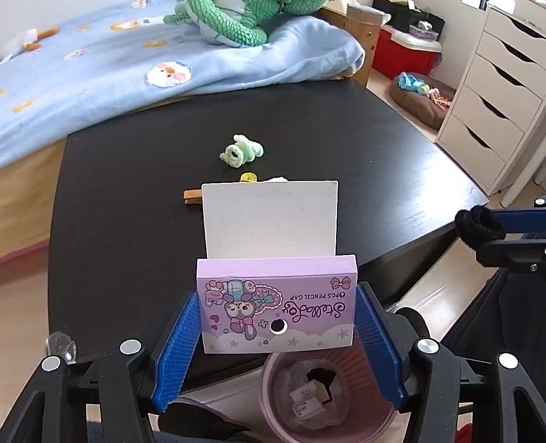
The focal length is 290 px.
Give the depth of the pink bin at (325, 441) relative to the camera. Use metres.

Close to 0.369 m.

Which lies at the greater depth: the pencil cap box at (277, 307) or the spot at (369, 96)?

I'd go with the spot at (369, 96).

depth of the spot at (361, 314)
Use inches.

4.1 in from the camera.

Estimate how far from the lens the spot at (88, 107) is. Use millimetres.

Around 412 mm.

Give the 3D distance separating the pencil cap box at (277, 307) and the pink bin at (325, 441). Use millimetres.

The distance is about 422 mm.

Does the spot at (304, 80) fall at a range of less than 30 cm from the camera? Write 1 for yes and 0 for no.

0

